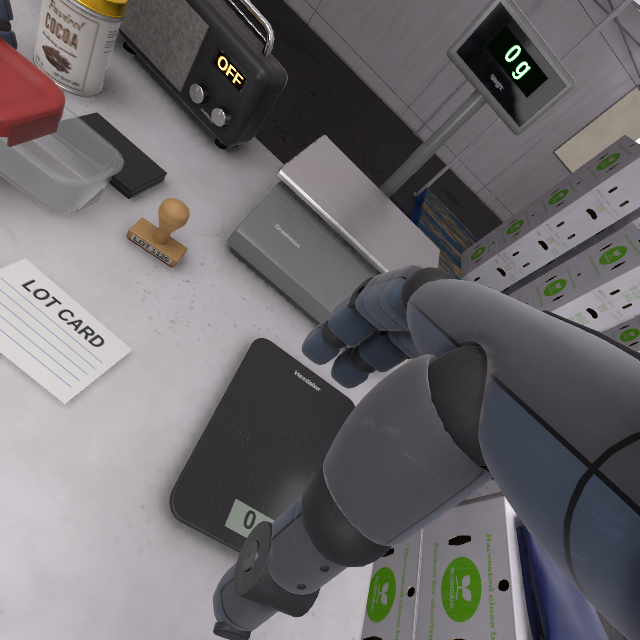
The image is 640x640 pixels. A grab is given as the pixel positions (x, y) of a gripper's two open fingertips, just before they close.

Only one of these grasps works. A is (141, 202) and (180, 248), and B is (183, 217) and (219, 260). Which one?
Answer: A

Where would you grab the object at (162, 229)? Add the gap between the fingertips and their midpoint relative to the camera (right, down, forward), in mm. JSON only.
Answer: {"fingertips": [[136, 201], [200, 240]], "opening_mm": 76, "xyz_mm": [-169, -111, 424]}

